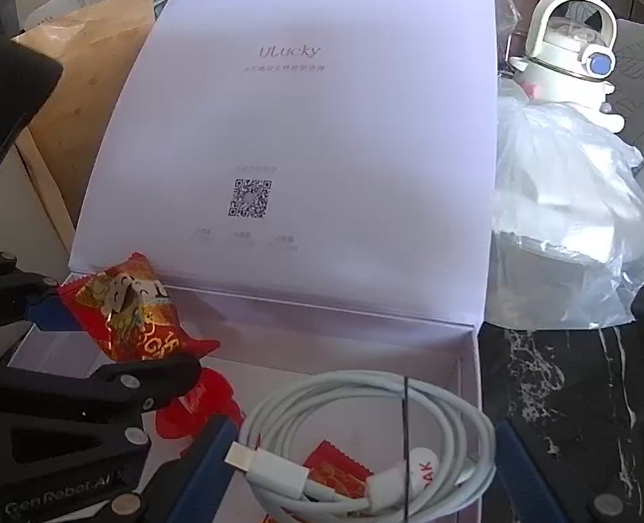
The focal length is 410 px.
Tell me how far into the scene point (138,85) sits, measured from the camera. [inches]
approx. 9.0 inches

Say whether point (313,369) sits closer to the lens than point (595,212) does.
no

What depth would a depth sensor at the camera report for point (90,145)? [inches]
approx. 10.4 inches

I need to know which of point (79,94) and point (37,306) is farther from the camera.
point (79,94)

